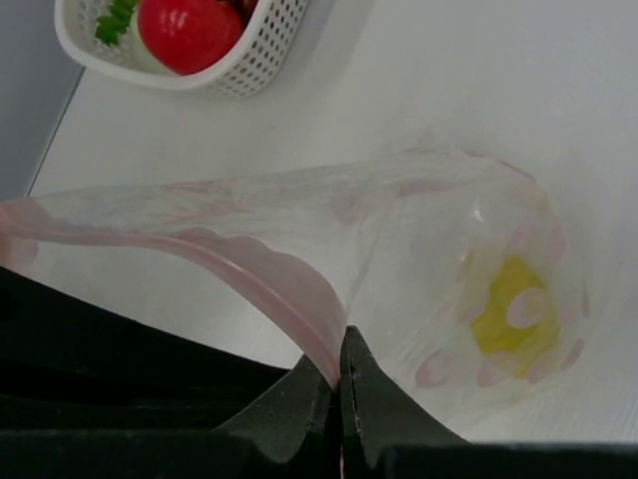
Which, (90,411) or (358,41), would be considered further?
(358,41)

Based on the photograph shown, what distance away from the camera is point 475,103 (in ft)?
1.380

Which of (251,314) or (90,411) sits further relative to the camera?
(251,314)

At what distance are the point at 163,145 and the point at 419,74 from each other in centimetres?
27.3

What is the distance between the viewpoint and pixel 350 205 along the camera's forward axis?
43.2 centimetres

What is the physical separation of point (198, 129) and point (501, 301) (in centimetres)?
34.1

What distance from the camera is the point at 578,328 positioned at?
361 mm

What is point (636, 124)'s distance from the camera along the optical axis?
0.368 metres

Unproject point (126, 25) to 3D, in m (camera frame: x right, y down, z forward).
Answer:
(-0.193, -0.216, 0.537)

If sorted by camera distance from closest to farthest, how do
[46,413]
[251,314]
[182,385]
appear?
[46,413] → [182,385] → [251,314]

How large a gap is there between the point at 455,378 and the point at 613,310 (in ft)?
0.416

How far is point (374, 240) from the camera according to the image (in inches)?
16.68

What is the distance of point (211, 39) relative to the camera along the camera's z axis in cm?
41.7

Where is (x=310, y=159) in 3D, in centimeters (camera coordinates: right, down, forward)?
(-0.7, -7.3, 47.5)

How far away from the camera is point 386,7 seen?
1.543ft

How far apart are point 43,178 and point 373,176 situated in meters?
0.403

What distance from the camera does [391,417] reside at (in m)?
0.081

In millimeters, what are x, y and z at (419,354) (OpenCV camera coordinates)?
(81, 92, 400)

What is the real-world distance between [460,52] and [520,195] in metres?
0.136

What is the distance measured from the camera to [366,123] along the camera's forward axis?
0.458 metres

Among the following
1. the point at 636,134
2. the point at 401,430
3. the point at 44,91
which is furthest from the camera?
the point at 44,91

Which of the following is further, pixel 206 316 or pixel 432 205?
pixel 206 316

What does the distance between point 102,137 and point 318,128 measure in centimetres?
26.2
